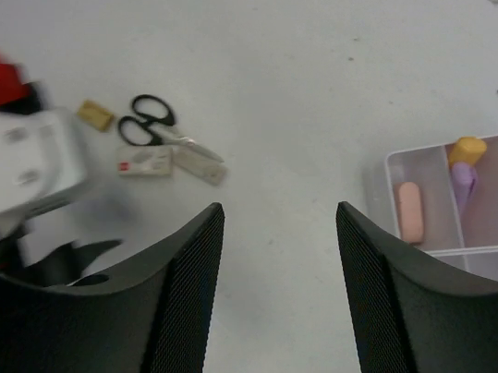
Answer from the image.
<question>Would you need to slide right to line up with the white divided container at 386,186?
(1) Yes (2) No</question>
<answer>1</answer>
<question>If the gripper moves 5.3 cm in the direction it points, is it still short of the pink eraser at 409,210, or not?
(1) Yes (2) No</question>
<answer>1</answer>
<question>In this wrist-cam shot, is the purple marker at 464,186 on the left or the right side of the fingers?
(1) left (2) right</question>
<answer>2</answer>
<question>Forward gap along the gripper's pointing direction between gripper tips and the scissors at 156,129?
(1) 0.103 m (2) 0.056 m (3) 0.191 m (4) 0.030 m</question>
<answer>3</answer>
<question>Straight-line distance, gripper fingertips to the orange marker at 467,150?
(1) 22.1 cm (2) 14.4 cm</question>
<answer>1</answer>
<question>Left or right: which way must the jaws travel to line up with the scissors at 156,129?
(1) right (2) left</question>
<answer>2</answer>
